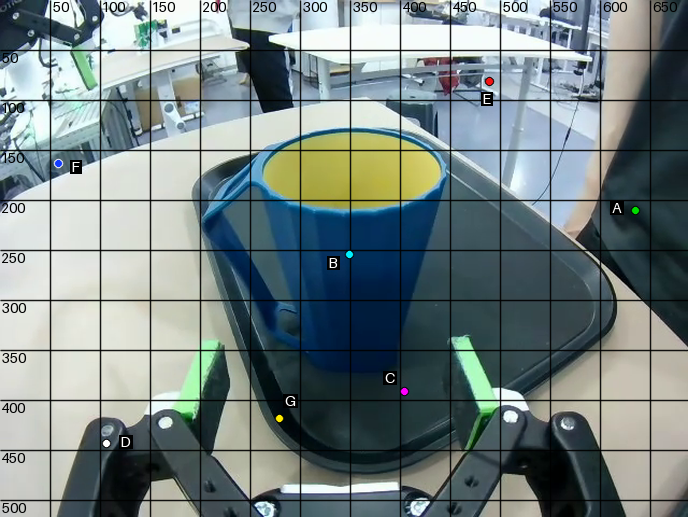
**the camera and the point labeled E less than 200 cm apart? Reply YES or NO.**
NO.

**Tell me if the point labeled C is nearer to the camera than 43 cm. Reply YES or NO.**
YES.

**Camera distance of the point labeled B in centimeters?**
14.5 cm.

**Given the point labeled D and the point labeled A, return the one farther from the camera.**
The point labeled A.

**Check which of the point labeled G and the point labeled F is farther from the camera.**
The point labeled F.

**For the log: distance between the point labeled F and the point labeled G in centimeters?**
165.7 cm.

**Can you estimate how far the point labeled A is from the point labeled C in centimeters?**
29.8 cm.

